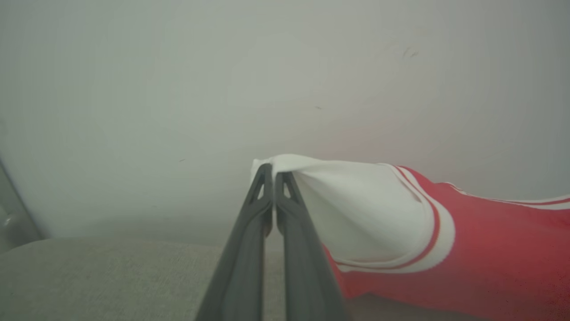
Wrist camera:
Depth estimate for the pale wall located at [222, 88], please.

0.312 meters

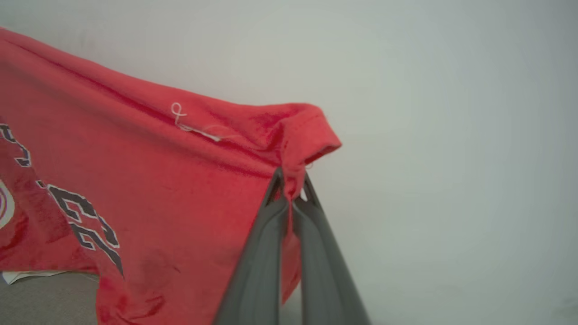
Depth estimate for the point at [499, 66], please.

0.189 meters

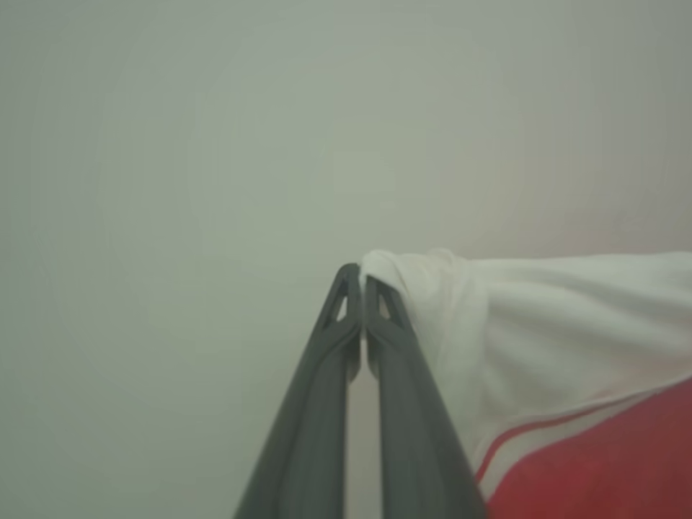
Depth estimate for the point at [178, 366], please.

0.251 meters

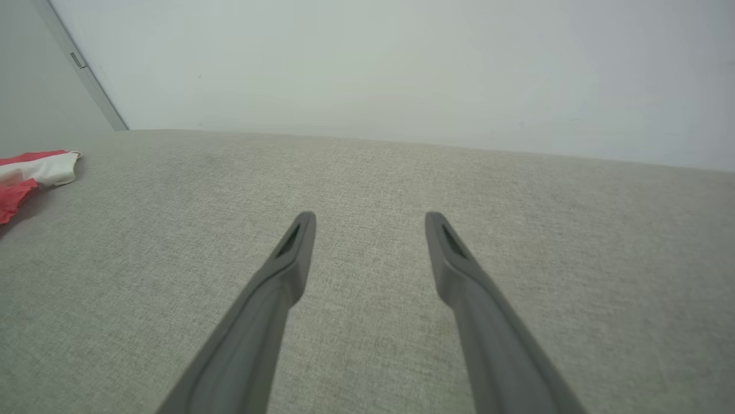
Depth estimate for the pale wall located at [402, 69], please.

0.445 meters

